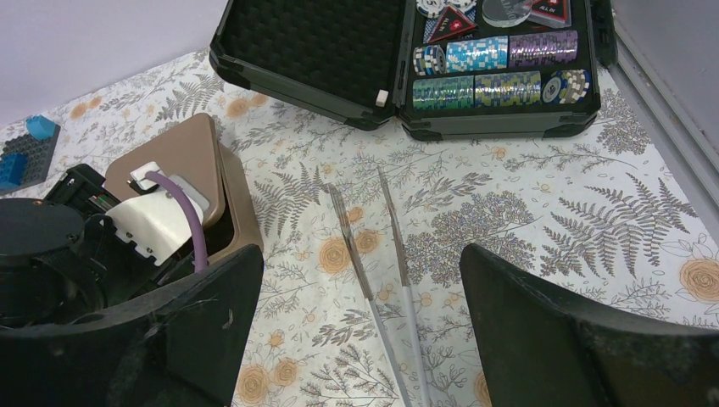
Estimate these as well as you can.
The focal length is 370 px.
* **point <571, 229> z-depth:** 15 in.
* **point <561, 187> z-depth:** 16 in.
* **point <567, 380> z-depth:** 3 in.
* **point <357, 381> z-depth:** 15 in.
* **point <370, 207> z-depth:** 18 in.
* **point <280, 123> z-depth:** 22 in.
